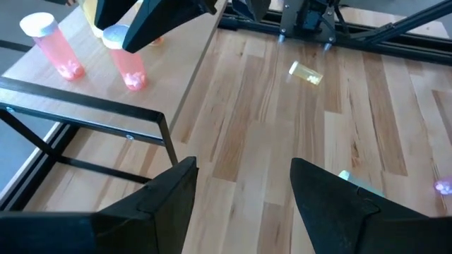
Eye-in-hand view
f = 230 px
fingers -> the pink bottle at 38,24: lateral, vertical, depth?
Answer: Left: 6.9 inches, up: 2.9 inches, forward: 4.7 inches.
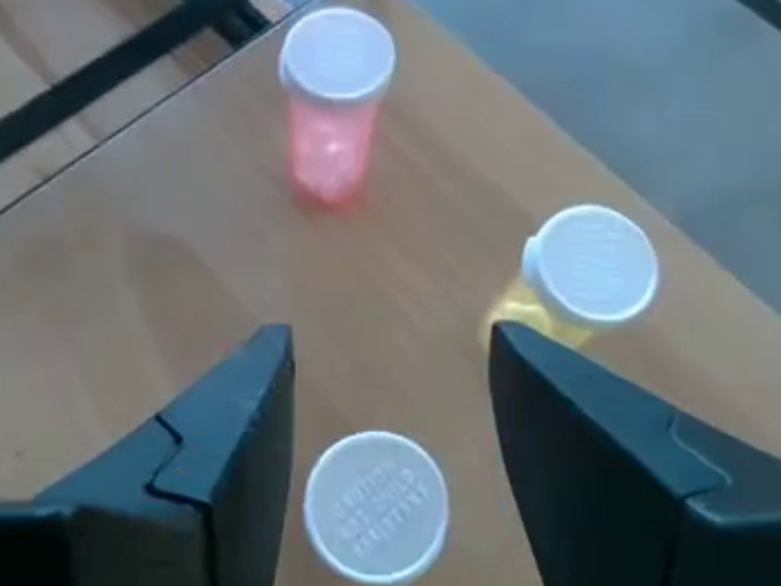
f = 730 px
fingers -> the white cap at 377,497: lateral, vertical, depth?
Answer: Left: 0.1 inches, down: 1.5 inches, forward: 0.4 inches.
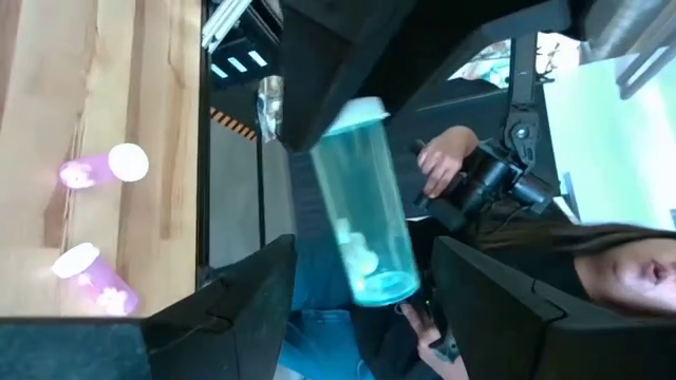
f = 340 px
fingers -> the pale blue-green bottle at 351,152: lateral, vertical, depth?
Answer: Left: 0.2 inches, up: 1.0 inches, forward: 1.3 inches.
